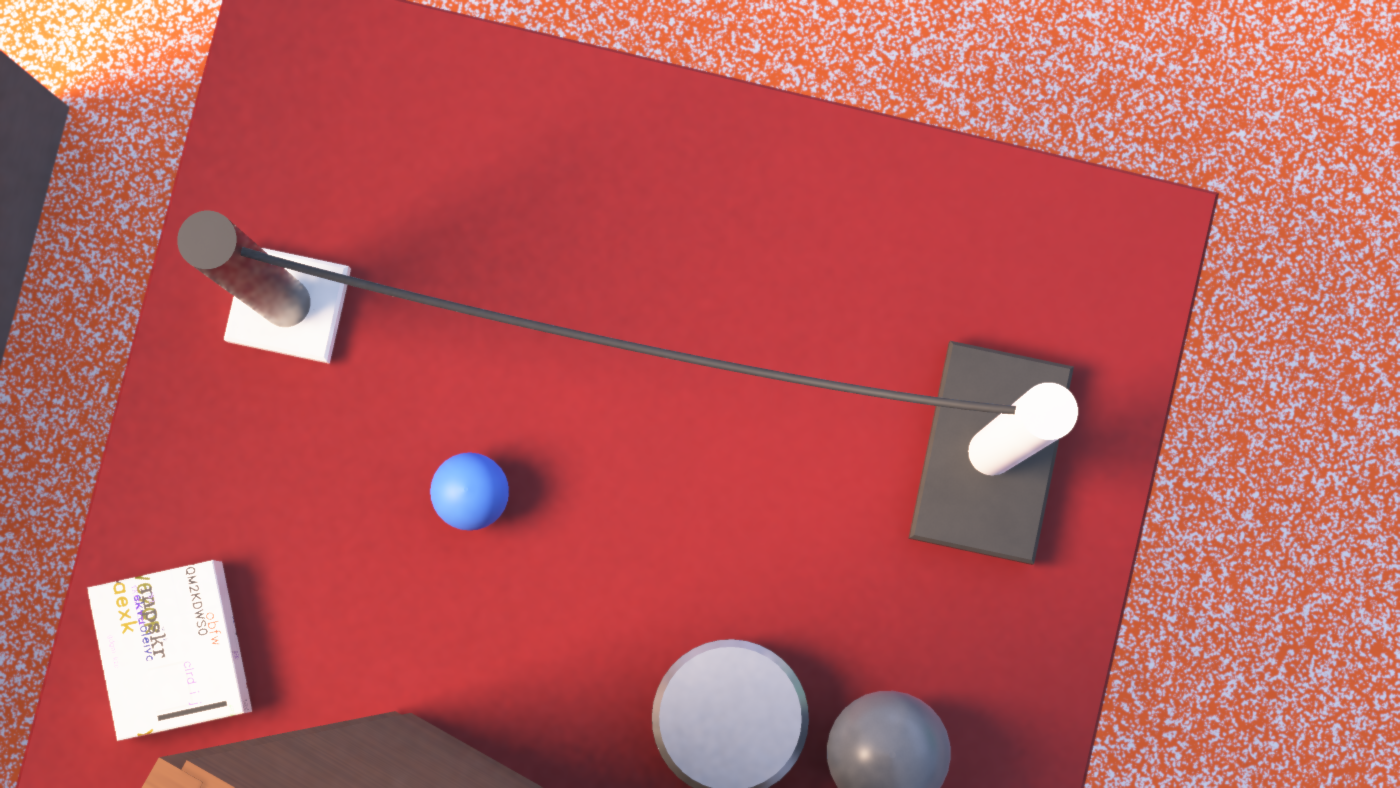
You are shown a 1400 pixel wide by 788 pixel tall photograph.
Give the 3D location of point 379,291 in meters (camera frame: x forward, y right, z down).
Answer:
(1.336, -0.157, -0.050)

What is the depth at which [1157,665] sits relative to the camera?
2336mm

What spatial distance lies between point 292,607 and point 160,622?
74 mm

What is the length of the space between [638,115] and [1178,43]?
3.181ft

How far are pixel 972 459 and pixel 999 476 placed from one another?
0.069ft

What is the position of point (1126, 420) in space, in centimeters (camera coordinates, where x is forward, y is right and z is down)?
(152.4, 23.8, 1.5)

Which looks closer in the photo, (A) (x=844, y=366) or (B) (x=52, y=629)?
(A) (x=844, y=366)

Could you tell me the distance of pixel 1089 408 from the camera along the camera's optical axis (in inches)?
60.03

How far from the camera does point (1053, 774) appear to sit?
1.51 m

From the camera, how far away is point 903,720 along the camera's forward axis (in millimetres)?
1449

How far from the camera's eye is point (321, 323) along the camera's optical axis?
151.7 cm

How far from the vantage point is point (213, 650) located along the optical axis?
1.49 meters

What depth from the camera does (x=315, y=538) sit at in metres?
1.52

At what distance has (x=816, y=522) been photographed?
1.52 meters

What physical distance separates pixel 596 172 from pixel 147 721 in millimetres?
392

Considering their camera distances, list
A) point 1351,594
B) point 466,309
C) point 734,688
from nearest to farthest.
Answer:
1. point 466,309
2. point 734,688
3. point 1351,594

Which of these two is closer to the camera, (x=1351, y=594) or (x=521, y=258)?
(x=521, y=258)

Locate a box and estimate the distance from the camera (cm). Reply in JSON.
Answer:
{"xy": [169, 649], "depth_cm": 148.8}
